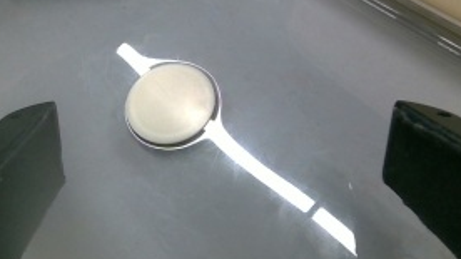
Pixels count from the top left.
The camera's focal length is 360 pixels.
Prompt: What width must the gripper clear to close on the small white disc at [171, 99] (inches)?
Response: 1.4

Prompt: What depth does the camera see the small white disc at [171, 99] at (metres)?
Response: 0.142

